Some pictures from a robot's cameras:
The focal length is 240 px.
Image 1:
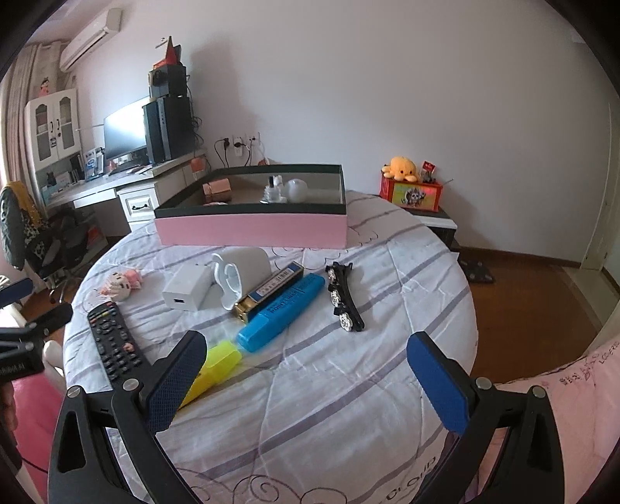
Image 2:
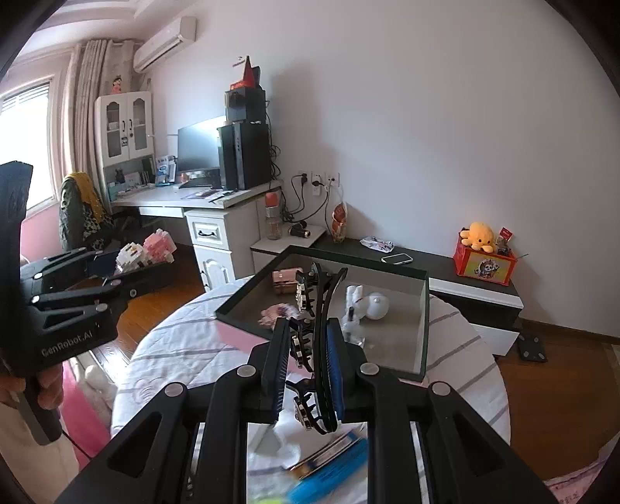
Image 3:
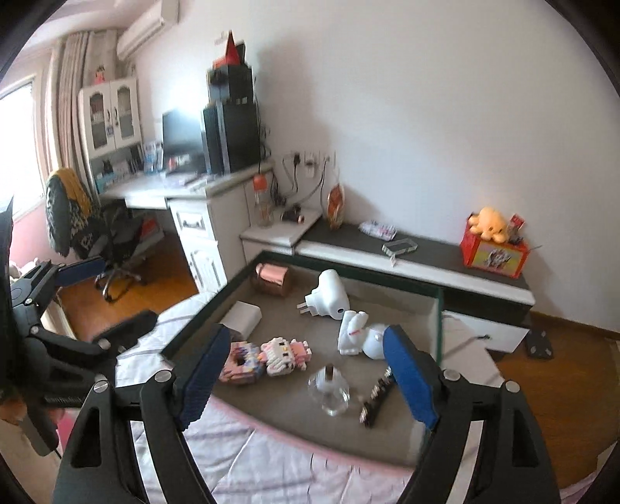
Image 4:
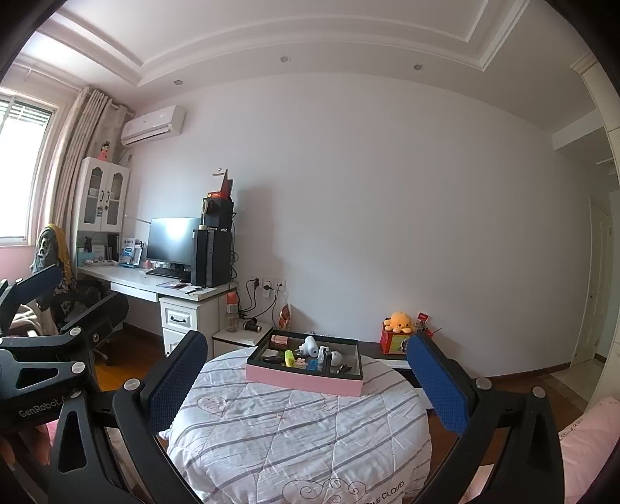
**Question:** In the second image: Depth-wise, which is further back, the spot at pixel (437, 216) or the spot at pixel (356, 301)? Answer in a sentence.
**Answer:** Of the spot at pixel (437, 216) and the spot at pixel (356, 301), the more remote from the camera is the spot at pixel (437, 216).

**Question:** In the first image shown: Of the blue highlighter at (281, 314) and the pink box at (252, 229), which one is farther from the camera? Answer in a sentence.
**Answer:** As for the pink box at (252, 229) and the blue highlighter at (281, 314), the farther away is the pink box.

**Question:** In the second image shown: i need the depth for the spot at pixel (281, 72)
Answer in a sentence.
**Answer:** Measured from the camera, the spot at pixel (281, 72) is 108.2 centimeters away.

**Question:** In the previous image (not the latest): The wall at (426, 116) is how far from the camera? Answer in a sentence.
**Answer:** The range from the camera to the wall at (426, 116) is 82.4 centimeters.

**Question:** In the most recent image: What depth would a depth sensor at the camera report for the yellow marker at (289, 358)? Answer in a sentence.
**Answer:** The yellow marker at (289, 358) appears at a camera distance of 57.7 centimeters.

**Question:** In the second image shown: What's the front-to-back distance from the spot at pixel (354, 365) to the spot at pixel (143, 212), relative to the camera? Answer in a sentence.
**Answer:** Relative to the camera, the spot at pixel (143, 212) is deeper than the spot at pixel (354, 365) by 124.2 centimeters.

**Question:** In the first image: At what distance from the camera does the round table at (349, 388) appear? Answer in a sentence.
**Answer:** Along the camera's viewing axis, the round table at (349, 388) is 14.5 centimeters out.

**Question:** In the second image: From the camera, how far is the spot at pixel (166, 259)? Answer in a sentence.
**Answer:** The spot at pixel (166, 259) is at a depth of 14.8 centimeters.

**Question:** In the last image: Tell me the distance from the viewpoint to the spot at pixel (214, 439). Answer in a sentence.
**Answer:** The camera is separated from the spot at pixel (214, 439) by 30.2 centimeters.

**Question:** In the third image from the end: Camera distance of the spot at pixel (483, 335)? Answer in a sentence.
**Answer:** The camera sees the spot at pixel (483, 335) at a depth of 90.1 centimeters.

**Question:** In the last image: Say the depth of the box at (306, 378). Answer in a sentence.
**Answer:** The box at (306, 378) is at a depth of 50.3 centimeters.

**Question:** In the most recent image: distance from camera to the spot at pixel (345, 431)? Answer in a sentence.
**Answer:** Measured from the camera, the spot at pixel (345, 431) is 36.2 centimeters away.

